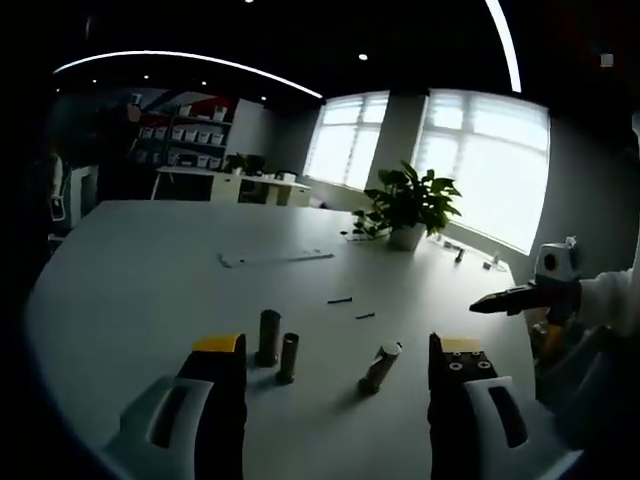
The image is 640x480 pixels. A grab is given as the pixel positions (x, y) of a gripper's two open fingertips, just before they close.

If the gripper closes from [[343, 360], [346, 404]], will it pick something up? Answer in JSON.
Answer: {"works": false, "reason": "misses"}

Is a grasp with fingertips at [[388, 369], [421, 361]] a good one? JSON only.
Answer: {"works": false, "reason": "finger_hits_object"}

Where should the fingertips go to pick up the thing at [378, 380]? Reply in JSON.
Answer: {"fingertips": [[374, 351], [383, 386]]}

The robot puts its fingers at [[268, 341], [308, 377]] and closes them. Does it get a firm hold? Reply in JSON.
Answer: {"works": false, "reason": "blocked"}

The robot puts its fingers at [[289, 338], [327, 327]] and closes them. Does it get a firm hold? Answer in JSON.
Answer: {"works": false, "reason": "misses"}

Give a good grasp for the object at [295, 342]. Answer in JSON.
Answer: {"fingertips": [[267, 367], [305, 351]]}

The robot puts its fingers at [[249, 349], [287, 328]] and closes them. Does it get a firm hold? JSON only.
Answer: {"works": true}

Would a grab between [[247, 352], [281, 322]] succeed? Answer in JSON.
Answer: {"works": true}

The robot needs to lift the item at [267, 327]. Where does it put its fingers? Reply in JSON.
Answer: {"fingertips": [[254, 348], [281, 327]]}

